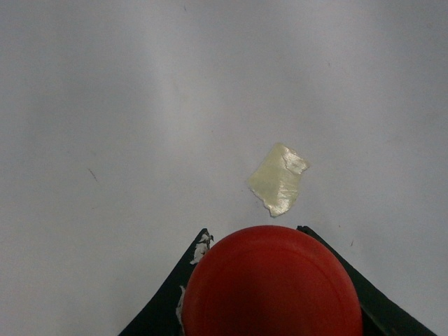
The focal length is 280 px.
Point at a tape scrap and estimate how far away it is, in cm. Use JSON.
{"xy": [278, 178], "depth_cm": 14.6}
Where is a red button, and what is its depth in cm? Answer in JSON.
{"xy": [273, 284], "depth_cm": 6.3}
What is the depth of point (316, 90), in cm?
15.7
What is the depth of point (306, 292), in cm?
6.1
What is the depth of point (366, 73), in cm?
15.7
